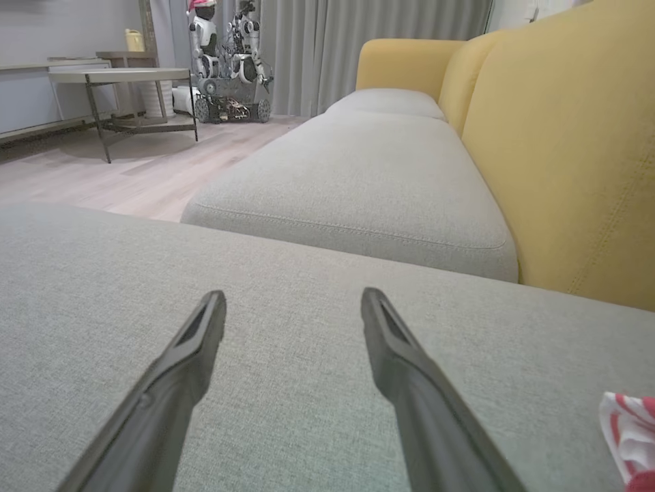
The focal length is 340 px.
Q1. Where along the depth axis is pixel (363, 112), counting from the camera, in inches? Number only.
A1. 54.2

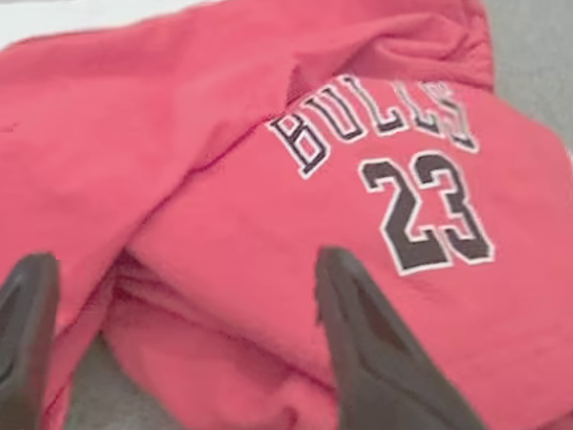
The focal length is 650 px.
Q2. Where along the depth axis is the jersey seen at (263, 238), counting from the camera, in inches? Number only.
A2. 6.0

